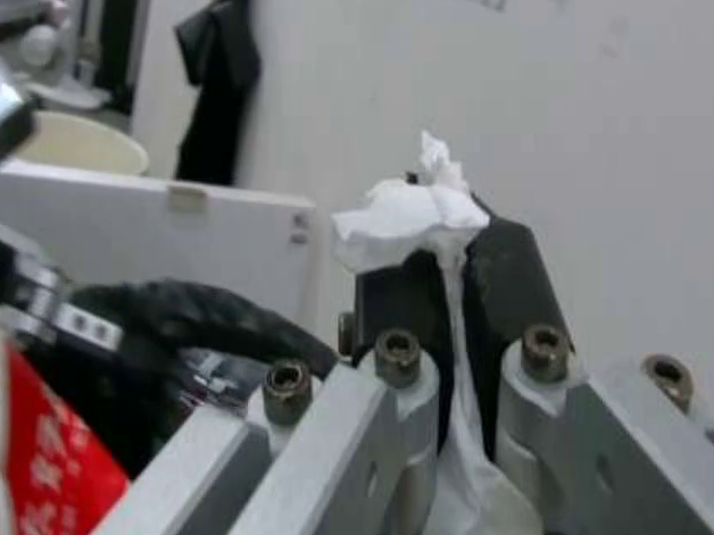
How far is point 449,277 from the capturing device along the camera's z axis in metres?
0.119

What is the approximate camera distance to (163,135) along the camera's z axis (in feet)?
4.512

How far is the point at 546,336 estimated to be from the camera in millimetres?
98

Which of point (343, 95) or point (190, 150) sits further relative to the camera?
point (190, 150)

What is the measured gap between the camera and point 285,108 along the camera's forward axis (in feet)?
2.780

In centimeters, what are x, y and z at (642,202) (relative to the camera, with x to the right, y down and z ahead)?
(20.4, -3.5, 38.3)

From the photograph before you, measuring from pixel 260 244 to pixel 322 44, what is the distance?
232 mm

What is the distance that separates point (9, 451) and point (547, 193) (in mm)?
387

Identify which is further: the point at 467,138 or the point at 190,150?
the point at 190,150

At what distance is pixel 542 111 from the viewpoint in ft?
1.499

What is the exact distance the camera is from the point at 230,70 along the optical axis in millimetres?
917

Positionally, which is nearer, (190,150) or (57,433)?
(57,433)

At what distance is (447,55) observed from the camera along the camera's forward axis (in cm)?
55.6

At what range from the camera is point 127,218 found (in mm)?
610

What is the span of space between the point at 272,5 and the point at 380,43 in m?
0.325

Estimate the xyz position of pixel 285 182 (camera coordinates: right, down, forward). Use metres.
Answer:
(-0.107, -0.097, 0.839)

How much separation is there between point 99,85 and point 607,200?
6.629 feet

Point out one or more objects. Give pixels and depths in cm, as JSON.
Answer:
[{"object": "white paper wad", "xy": [412, 207], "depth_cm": 12.1}, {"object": "black-lined trash bin", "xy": [169, 319], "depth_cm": 28.2}, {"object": "red-white carton", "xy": [26, 476], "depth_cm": 19.4}]
